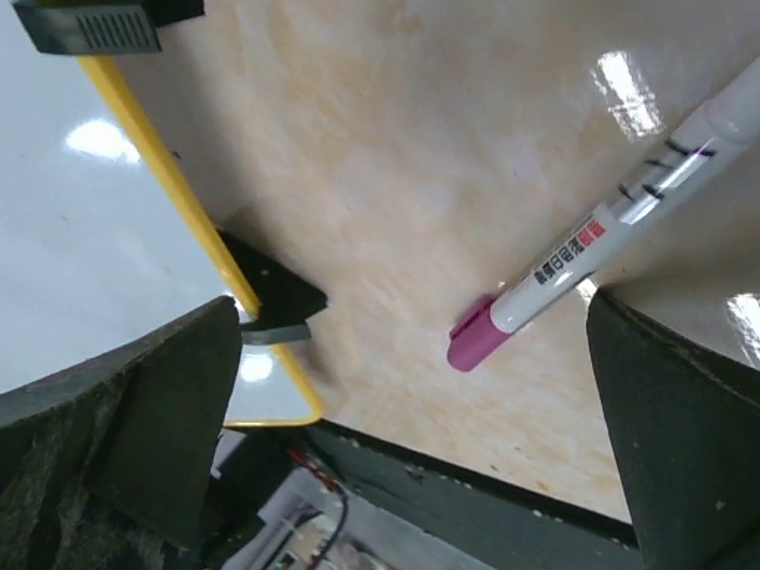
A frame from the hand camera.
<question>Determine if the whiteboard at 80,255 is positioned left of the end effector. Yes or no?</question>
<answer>yes</answer>
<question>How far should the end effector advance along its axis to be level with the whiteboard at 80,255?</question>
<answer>about 55 millimeters</answer>
